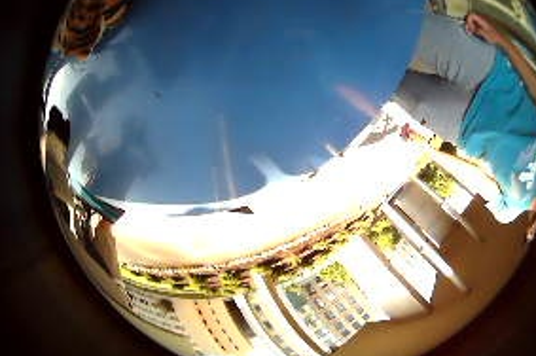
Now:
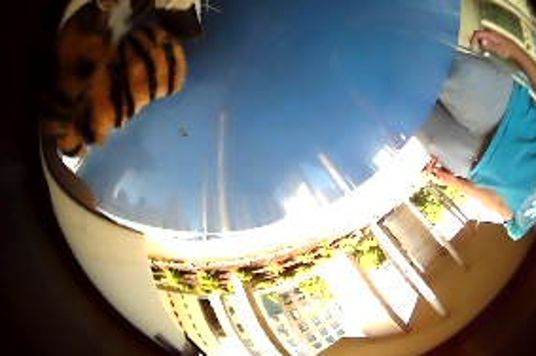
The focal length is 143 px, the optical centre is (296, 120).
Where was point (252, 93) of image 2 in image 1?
[199, 51]
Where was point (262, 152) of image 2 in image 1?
[217, 101]
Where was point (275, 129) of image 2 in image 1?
[223, 79]
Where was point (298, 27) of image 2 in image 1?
out of view
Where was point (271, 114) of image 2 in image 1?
[217, 66]
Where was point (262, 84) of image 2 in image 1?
[205, 43]
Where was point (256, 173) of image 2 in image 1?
[218, 124]
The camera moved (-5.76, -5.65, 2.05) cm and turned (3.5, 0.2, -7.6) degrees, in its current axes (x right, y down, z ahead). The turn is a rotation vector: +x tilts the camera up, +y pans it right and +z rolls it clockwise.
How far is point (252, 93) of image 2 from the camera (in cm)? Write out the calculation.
In image 1: (199, 51)
Lens distortion: too large to triangulate
Estimated depth: about 10.4 cm
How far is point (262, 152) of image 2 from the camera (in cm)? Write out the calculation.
In image 1: (217, 101)
Lens distortion: too large to triangulate
Estimated depth: about 13.7 cm
